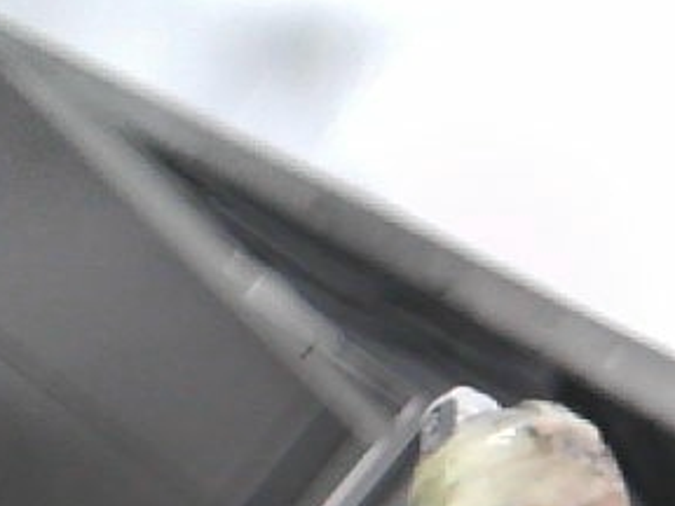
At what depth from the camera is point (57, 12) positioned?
0.586 metres

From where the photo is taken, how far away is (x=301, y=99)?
0.428m

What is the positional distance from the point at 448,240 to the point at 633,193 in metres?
0.085

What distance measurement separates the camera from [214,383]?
131.3cm

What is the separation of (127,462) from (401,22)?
999 millimetres

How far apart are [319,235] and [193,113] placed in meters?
0.100

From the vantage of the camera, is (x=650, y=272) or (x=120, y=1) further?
(x=120, y=1)

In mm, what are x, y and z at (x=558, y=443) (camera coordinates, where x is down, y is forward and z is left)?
(21, 122, -24)

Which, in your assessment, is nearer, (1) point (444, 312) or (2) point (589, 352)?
(2) point (589, 352)

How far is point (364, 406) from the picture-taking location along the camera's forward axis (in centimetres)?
136.3

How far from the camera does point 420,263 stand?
38.4 cm

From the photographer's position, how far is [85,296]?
1181mm

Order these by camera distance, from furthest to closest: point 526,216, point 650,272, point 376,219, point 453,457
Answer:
point 376,219 > point 526,216 > point 650,272 > point 453,457

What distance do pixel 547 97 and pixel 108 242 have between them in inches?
35.33

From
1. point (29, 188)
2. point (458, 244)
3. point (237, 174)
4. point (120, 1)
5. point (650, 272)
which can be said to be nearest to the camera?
point (650, 272)

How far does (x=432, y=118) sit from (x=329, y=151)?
0.064 meters

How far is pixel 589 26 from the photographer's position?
11.95 inches

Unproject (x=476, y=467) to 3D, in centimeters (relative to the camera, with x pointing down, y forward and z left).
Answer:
(2.2, 11.8, -1.5)

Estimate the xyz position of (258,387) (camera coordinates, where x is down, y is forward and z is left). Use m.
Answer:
(0.157, 1.351, 0.091)

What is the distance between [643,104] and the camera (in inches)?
11.53

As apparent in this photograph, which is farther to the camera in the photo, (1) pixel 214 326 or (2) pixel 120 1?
(1) pixel 214 326

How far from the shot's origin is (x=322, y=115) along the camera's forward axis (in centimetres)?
41.9

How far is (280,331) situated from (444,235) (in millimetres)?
857
